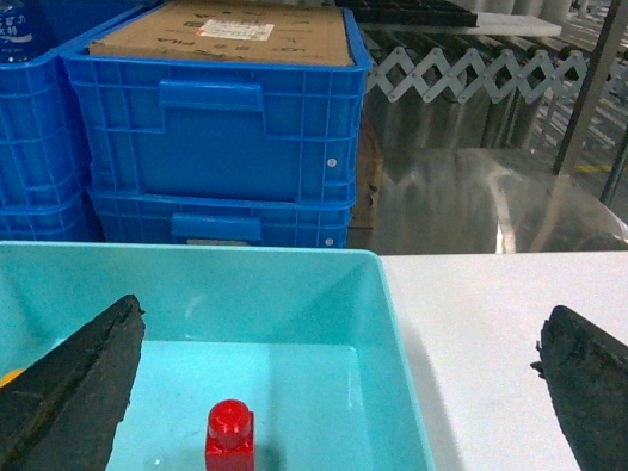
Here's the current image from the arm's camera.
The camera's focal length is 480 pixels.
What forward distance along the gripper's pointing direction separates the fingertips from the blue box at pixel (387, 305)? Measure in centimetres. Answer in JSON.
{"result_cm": 17.7}

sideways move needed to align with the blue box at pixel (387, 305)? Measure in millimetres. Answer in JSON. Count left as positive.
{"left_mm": -50}

